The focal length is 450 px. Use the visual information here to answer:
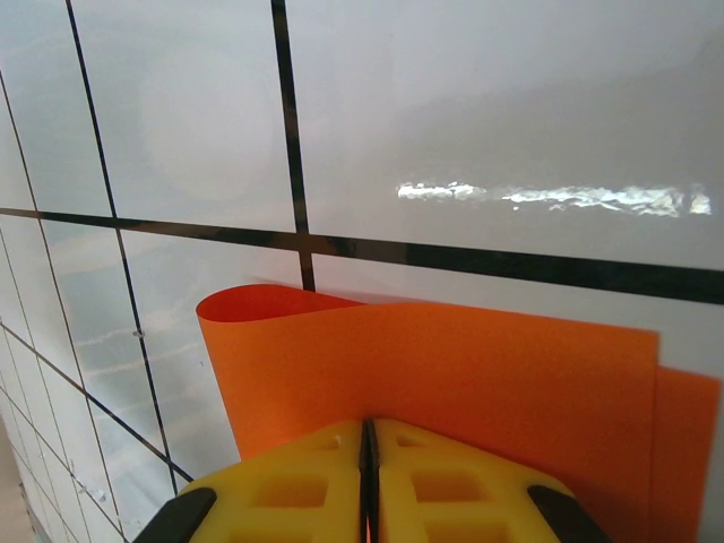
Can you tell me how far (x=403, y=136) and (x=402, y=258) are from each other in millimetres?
20

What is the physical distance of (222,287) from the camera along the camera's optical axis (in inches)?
4.72

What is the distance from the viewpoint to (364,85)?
7.3 cm

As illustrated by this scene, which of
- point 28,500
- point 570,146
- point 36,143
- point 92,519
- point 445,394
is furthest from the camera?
point 28,500

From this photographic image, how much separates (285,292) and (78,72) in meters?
0.115

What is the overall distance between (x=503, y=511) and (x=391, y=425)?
3.0 centimetres

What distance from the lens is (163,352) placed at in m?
0.158

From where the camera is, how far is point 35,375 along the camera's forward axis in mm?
336

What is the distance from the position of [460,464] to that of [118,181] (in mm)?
138

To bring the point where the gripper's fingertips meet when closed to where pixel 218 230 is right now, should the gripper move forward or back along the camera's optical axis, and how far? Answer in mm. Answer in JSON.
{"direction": "forward", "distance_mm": 21}

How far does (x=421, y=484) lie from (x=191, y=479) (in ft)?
0.445

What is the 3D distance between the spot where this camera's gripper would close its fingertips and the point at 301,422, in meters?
0.015

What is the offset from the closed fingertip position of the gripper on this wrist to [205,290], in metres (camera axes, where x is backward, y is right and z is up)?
(-0.033, -0.046, 0.030)

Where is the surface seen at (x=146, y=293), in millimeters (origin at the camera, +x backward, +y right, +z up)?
(-155, -75, -6)

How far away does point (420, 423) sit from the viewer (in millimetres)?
82

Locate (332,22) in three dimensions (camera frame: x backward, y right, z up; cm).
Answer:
(-7.4, -0.5, 4.3)

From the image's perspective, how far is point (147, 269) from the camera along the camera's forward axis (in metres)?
0.149

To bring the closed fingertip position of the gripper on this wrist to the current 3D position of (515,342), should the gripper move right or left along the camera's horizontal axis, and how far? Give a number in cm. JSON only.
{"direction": "right", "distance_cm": 2.1}

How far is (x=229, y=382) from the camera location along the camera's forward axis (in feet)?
0.330

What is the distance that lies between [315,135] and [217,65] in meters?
0.033

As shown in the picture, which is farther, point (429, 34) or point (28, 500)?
point (28, 500)

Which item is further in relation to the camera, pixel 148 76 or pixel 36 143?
pixel 36 143

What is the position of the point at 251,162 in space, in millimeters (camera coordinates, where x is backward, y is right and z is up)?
(-98, -24, 25)

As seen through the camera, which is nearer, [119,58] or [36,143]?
[119,58]

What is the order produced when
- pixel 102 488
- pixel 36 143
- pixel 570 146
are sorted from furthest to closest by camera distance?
pixel 102 488
pixel 36 143
pixel 570 146

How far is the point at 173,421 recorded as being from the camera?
6.64 inches

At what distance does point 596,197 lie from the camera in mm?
55
